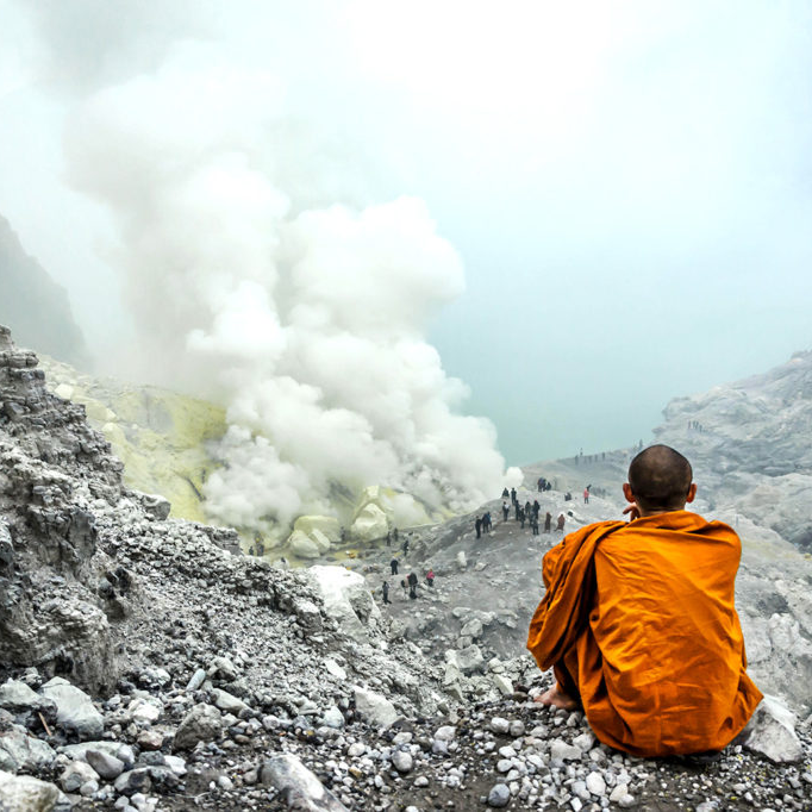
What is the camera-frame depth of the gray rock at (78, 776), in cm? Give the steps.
Edge pixels: (57, 778), (99, 778)
Real size across the line of sight ≈ 23.7 cm
Size in the image = 99 − 57 = 42 px
Focal length ≈ 600 px
Depth = focal length × real size ÷ size in the image = 600 × 23.7 ÷ 42 = 338.6 cm
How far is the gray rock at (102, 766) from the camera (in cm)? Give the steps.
Edge pixels: (86, 750), (120, 774)
Real size across the line of sight ≈ 25.4 cm
Size in the image = √((120 − 86)² + (774 − 750)²) = 42 px
Depth = focal length × real size ÷ size in the image = 600 × 25.4 ÷ 42 = 362.9 cm
